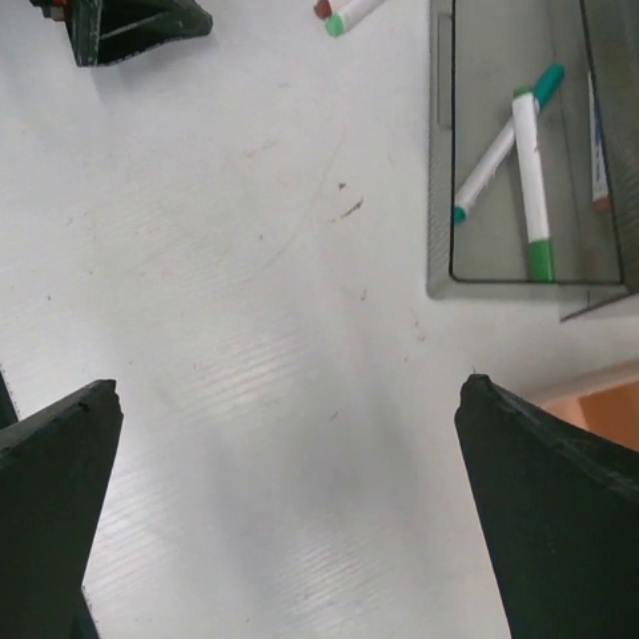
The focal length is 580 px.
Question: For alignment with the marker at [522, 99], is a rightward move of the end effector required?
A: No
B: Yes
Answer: B: Yes

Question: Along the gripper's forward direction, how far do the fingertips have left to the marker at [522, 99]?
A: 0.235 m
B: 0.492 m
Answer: A: 0.235 m

